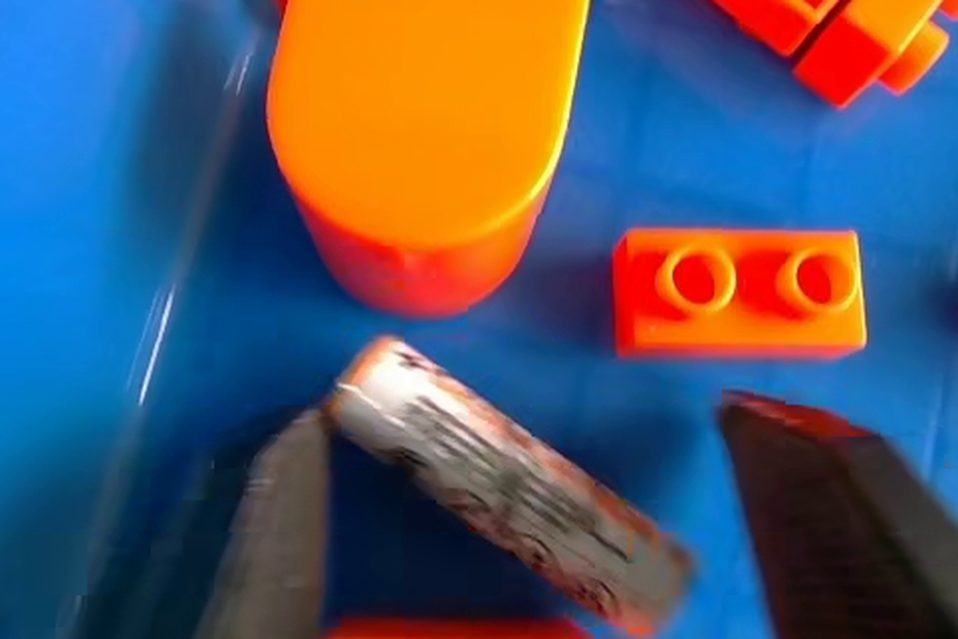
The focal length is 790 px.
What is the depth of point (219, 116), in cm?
11.2
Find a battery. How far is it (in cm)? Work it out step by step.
Position in the image: (518, 493)
Edges: (347, 369), (675, 606)
Span in the image = sqrt((675 - 347)^2 + (606 - 369)^2) = 405 px
Physical span ≈ 5.1 cm
Depth = focal length * physical span / span in the image = 790 * 5.1 / 405 = 9.9 cm
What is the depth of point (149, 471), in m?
0.105
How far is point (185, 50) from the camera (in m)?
0.103
